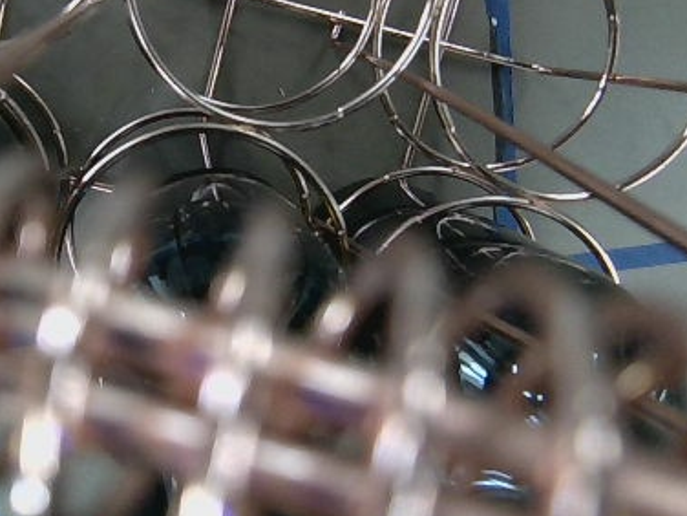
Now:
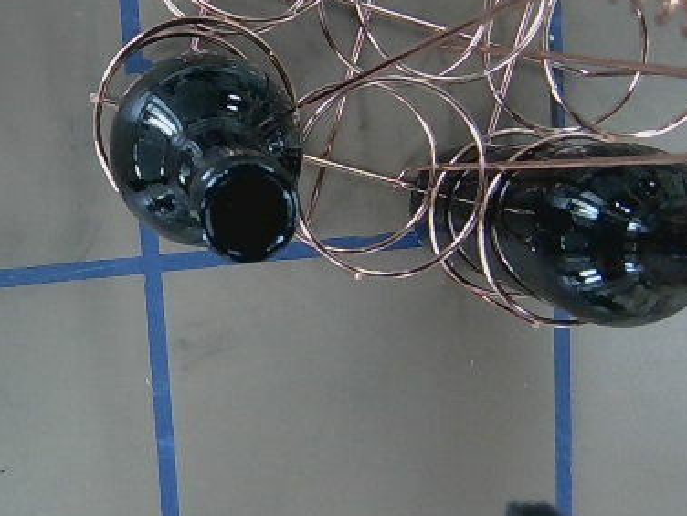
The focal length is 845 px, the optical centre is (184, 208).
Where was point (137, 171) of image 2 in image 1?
out of view
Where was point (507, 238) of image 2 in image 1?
hidden
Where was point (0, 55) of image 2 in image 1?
out of view
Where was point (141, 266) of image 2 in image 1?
out of view
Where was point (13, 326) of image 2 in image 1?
out of view
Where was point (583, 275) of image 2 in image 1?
hidden
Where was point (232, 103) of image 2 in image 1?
out of view
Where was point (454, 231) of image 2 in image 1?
hidden
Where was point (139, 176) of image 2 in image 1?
out of view
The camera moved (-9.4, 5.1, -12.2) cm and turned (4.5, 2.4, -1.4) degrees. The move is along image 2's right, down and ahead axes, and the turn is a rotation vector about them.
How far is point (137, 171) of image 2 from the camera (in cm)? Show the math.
Match in image 1: out of view, so can't triangulate
Depth by eye ≈ 29.9 cm
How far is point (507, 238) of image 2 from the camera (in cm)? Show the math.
Match in image 1: hidden, so can't triangulate
Depth by eye ≈ 35.5 cm
